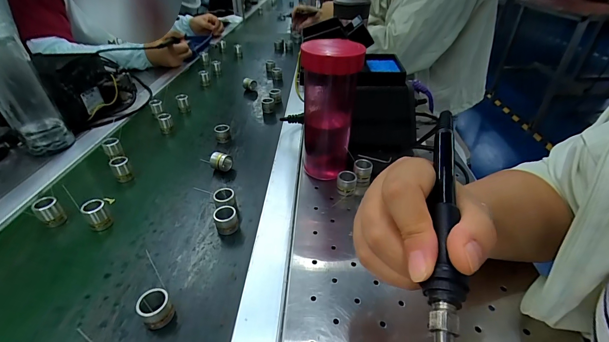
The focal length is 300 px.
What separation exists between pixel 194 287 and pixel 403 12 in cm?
75.7

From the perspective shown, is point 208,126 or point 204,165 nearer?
point 204,165

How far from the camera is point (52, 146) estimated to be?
1.612ft

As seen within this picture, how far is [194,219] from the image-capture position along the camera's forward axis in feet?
1.172

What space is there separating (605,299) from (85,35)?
134.7cm

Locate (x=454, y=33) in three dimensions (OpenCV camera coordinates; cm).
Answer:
(36.7, -33.8, 72.9)

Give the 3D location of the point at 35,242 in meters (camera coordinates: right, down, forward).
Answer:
(-0.304, 0.081, 0.336)

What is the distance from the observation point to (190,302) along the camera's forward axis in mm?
275

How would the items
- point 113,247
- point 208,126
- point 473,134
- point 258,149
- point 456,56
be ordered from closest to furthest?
1. point 113,247
2. point 258,149
3. point 208,126
4. point 456,56
5. point 473,134

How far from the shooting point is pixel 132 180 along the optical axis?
428mm

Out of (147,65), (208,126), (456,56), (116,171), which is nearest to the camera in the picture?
(116,171)

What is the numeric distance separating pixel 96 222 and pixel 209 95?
44.9cm

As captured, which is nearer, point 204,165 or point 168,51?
point 204,165

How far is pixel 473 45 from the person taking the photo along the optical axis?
76.7 cm

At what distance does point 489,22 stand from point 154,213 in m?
0.852

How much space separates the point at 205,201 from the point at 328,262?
179 mm

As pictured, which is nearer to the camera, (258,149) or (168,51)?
(258,149)

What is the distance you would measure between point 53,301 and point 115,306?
61 millimetres

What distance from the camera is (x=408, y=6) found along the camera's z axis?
0.720 m

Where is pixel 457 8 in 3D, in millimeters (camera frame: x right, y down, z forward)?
(352, -375, 686)

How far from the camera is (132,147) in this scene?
0.509 metres

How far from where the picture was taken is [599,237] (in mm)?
175

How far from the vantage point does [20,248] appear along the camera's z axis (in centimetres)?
32.8
